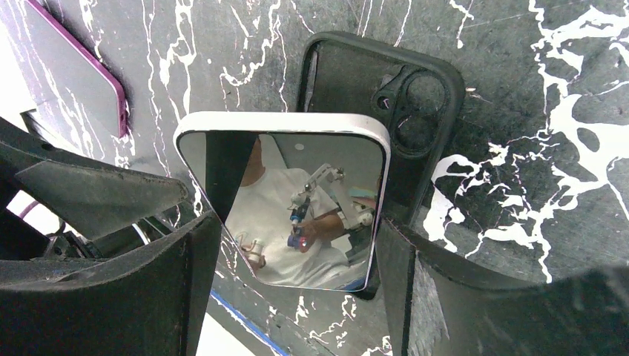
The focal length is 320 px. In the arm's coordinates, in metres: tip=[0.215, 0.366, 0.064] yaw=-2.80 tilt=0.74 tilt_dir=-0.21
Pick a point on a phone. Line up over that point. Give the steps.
Phone: pixel (296, 185)
Going straight down, the gripper lands at: (298, 219)
Gap right in the image: about 0.011 m
Gap up in the image: about 0.028 m
Image right, in the arm's axes = (cos(yaw), sin(yaw)) = (cos(-2.80), sin(-2.80)) = (-0.942, -0.335)
Image up, in the arm's axes = (-sin(yaw), cos(yaw)) = (0.335, -0.942)
Move = gap right * image right + gap up * image up = 0.011 * (-0.942, -0.335) + 0.028 * (0.335, -0.942) = (-0.001, -0.030) m
Target = tip + move = (0.215, 0.366) + (-0.001, -0.030) = (0.214, 0.336) m
Length of the move = sqrt((-0.001)^2 + (-0.030)^2) = 0.030 m
Lined up to begin with (within 0.02 m)? 0.030 >= 0.02, so no
